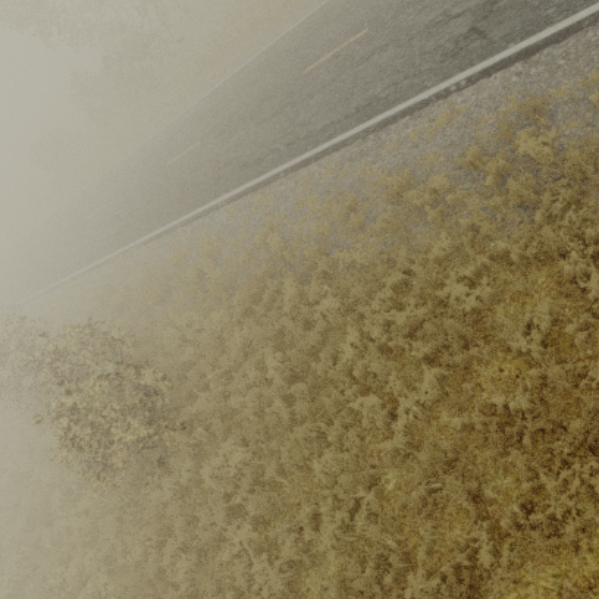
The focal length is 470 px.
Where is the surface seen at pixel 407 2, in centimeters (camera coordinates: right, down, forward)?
(267, -748, 1219)

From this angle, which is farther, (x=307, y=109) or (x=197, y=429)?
(x=307, y=109)

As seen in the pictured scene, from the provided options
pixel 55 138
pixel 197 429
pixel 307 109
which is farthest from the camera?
pixel 55 138

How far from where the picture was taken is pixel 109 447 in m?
9.65

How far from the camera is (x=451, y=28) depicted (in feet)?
34.6

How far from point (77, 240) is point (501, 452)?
22306 mm

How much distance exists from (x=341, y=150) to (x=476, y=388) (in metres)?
6.95

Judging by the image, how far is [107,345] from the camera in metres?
12.2

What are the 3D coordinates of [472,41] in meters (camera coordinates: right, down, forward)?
(3.47, -5.25, 9.95)

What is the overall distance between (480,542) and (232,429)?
549 cm

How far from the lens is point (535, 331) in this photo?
20.9 feet

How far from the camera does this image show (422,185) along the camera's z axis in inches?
353

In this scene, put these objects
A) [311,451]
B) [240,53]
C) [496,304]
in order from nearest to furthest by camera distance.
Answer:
1. [496,304]
2. [311,451]
3. [240,53]

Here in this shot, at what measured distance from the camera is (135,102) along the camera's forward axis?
27.1 metres

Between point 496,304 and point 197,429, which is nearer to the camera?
point 496,304

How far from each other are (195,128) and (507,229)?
14.3m

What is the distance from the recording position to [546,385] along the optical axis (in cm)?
639

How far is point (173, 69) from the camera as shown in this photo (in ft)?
81.0

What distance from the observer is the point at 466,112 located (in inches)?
371

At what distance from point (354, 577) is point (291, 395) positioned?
3.43 metres

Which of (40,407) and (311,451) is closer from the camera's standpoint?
(311,451)

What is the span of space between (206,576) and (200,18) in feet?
91.1

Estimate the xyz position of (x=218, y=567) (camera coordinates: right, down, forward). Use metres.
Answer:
(-1.52, 4.92, 8.45)
